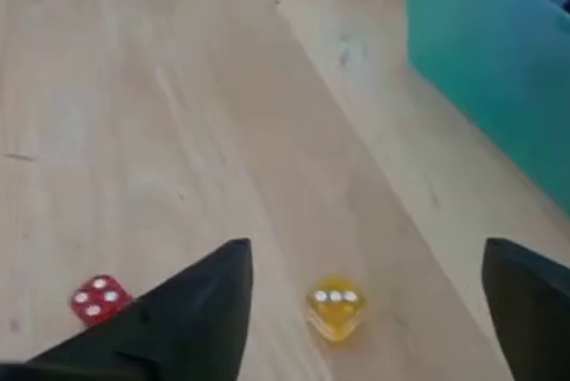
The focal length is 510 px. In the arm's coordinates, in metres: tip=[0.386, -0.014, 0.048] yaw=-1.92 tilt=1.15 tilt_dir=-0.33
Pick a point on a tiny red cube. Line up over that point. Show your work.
Tiny red cube: pixel (100, 297)
Spot straight below the gripper: (359, 365)
Error right in the picture ≈ -0.081 m
Error up in the picture ≈ 0.021 m
Picture right, in the arm's axes = (cos(yaw), sin(yaw)) = (cos(-1.92), sin(-1.92)) = (-0.342, -0.940)
Picture up, in the arm's axes = (-sin(yaw), cos(yaw)) = (0.940, -0.342)
Move = error right · picture right + error up · picture up = -0.081 · (-0.342, -0.940) + 0.021 · (0.940, -0.342) = (0.047, 0.069) m
Target = tip + move = (0.386, -0.014) + (0.047, 0.069) = (0.433, 0.055) m
Distance to move = √(0.047² + 0.069²) = 0.083 m
Lined up before moving (within 0.02 m)? 0.083 ≥ 0.02, so no
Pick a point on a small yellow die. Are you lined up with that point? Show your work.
Small yellow die: pixel (334, 300)
Spot straight below the gripper: (359, 365)
Error right in the picture ≈ -0.007 m
Error up in the picture ≈ 0.021 m
Picture right, in the arm's axes = (cos(yaw), sin(yaw)) = (cos(-1.92), sin(-1.92)) = (-0.342, -0.940)
Picture up, in the arm's axes = (-sin(yaw), cos(yaw)) = (0.940, -0.342)
Move = error right · picture right + error up · picture up = -0.007 · (-0.342, -0.940) + 0.021 · (0.940, -0.342) = (0.022, -0.001) m
Target = tip + move = (0.386, -0.014) + (0.022, -0.001) = (0.408, -0.015) m
Distance to move = √(0.022² + (-0.001)²) = 0.022 m
Lined up (within 0.02 m)? 0.022 ≥ 0.02, so no
